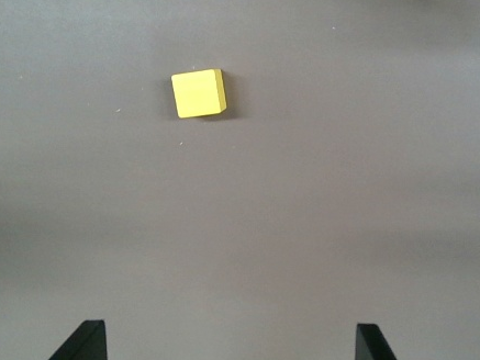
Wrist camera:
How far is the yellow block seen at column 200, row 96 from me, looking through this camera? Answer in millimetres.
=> The yellow block seen at column 200, row 96 sits about 476mm away.
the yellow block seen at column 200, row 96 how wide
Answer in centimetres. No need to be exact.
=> That'd be about 5cm.
